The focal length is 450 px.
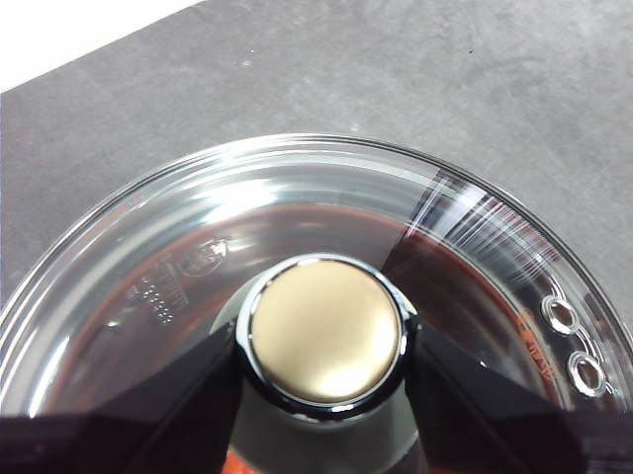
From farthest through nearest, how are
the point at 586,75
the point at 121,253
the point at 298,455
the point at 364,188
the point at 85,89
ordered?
the point at 586,75 > the point at 85,89 > the point at 364,188 > the point at 121,253 > the point at 298,455

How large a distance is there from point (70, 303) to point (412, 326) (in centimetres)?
12.8

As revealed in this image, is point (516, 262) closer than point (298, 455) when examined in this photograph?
No

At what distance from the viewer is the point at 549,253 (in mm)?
183

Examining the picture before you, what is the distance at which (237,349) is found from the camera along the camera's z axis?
4.46 inches

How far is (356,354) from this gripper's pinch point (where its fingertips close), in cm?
2.9

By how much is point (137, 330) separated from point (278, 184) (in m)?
0.084

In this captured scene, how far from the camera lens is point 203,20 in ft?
1.745

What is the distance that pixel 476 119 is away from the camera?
0.457 metres

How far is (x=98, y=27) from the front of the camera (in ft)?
1.586

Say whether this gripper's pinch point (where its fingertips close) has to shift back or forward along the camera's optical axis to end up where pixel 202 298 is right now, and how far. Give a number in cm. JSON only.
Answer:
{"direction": "forward", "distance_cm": 5.1}

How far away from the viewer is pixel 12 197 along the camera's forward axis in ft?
1.274

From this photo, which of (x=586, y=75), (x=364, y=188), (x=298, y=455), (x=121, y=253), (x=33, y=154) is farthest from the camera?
(x=586, y=75)

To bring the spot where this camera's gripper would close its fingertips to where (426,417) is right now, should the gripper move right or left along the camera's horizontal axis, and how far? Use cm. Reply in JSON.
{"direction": "right", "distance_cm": 2.4}

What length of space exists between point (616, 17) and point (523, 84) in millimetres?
203

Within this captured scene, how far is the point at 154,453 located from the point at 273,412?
4.5 cm

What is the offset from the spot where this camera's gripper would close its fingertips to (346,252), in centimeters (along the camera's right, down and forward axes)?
(1.0, -2.0, 6.1)

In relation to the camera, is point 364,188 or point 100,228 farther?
point 364,188

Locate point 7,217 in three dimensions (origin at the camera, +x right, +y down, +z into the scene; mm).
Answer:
(-266, -17, 378)

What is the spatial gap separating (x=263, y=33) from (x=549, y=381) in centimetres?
48.6

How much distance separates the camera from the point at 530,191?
1.341ft

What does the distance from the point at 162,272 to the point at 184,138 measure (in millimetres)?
277

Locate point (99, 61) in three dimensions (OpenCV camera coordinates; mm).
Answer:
(-240, -189, 483)

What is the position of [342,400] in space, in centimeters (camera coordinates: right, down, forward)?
(0.4, 3.6, 9.9)

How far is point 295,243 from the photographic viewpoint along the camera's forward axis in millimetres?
194

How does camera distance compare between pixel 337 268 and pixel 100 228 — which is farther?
pixel 100 228

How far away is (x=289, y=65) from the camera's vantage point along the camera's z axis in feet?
1.620
